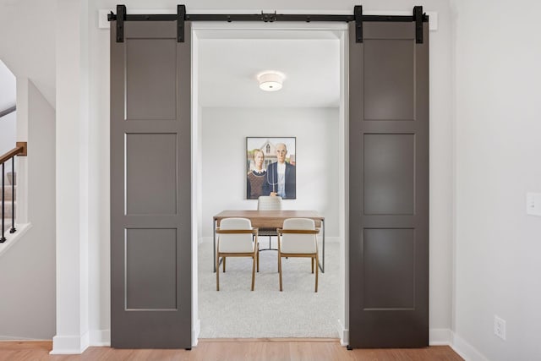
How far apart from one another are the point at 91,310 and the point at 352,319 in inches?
72.5

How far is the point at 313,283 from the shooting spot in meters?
3.52

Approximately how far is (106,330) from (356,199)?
200 centimetres

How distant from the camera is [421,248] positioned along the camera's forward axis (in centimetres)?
211

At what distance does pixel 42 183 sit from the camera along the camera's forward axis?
3.01 metres

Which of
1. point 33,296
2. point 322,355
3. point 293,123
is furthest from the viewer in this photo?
point 293,123

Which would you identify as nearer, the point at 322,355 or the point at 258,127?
the point at 322,355

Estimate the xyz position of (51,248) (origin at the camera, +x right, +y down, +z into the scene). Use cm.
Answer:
(-227, 70, 311)

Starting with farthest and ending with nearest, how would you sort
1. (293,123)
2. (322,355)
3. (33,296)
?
1. (293,123)
2. (33,296)
3. (322,355)

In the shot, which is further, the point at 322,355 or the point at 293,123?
the point at 293,123

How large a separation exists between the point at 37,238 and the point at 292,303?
106 inches

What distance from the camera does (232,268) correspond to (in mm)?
4117

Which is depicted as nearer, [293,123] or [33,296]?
[33,296]

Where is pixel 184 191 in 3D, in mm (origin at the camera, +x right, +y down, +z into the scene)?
(-602, 77, 2102)

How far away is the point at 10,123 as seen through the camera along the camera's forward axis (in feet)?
13.5

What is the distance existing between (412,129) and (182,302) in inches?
79.3

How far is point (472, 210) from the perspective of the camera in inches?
77.3

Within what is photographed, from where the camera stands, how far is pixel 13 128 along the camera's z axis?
4.14m

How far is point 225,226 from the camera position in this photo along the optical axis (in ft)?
10.8

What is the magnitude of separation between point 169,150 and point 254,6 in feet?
3.93

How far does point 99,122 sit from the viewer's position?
2.15m

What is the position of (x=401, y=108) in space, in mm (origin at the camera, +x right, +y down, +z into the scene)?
(928, -507, 2115)

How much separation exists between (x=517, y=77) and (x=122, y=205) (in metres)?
2.52
